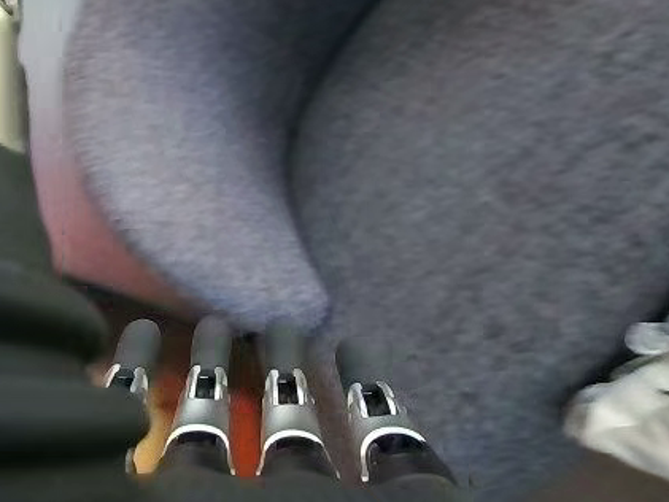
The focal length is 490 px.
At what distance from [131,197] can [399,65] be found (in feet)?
1.241

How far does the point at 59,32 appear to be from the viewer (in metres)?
0.829

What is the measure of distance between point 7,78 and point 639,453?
1.344 feet

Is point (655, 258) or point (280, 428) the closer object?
point (280, 428)

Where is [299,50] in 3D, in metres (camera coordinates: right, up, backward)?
(-0.059, 0.331, -0.804)

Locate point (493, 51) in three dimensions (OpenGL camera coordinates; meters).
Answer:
(0.154, 0.202, -0.539)

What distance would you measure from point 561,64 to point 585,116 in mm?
63

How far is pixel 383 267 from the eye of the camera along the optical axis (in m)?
0.533

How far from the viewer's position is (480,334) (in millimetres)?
436

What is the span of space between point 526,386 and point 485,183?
175 mm

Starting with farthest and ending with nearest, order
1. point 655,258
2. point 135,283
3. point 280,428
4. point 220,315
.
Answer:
point 135,283, point 220,315, point 655,258, point 280,428

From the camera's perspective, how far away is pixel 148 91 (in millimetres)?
683

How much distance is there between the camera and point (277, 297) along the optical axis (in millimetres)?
556

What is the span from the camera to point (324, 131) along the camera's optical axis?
0.731m

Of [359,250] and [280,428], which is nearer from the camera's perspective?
[280,428]

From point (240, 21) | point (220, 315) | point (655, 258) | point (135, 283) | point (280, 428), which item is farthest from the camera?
point (135, 283)

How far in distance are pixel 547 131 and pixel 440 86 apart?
155mm

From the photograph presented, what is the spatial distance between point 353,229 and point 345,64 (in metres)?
0.319

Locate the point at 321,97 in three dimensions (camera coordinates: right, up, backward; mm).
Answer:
(-22, 244, -786)

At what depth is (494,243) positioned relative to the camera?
45.2cm

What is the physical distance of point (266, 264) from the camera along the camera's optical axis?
0.577 meters

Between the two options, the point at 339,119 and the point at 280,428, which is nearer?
the point at 280,428

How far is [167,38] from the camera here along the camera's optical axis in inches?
28.20
